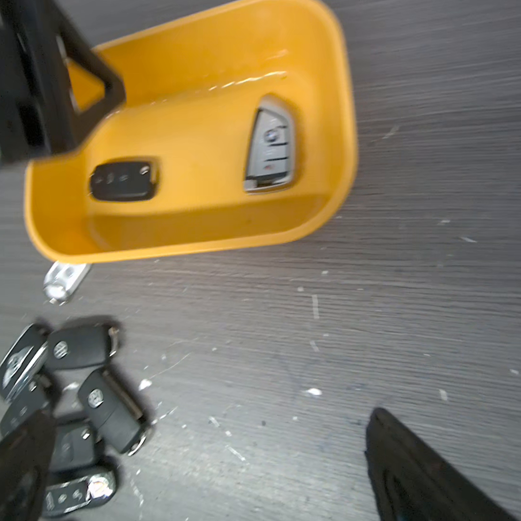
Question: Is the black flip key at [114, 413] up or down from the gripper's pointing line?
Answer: Down

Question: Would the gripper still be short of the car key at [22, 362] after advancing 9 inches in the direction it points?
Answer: No

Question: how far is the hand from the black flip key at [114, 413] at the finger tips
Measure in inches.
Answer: 8.1 inches

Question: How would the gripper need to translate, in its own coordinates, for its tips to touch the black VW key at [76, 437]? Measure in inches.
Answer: Left: 4.8 inches, down: 6.8 inches and forward: 4.3 inches

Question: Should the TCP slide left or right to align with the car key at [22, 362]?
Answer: Left

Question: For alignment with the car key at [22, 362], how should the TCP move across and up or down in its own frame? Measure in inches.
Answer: Left: 7.3 inches and down: 5.6 inches

